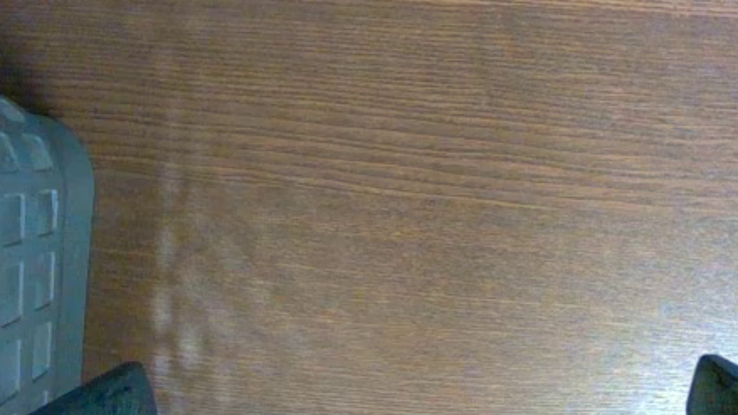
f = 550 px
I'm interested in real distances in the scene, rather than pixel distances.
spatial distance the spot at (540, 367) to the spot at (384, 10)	0.211 m
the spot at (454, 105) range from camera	0.286 m
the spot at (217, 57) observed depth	0.306 m
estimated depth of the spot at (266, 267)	0.317 m
